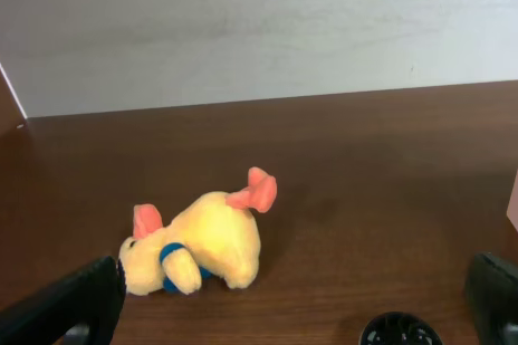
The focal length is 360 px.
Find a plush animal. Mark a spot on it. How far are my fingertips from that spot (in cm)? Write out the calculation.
Where the fingertips would meet: at (294, 273), depth ≈ 9.5 cm
Plush animal: at (208, 245), depth ≈ 28.3 cm
Forward = object depth - fingertip depth = 28.3 - 9.5 = 18.8 cm
Right of the fingertips ≈ -6.9 cm
Down from the fingertips ≈ 4.4 cm
Distance = √(forward² + right² + down²) = √(18.8² + (-6.9)² + 4.4²) = 20.5 cm
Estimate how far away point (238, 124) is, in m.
0.556
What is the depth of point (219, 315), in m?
0.275
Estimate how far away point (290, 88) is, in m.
0.618
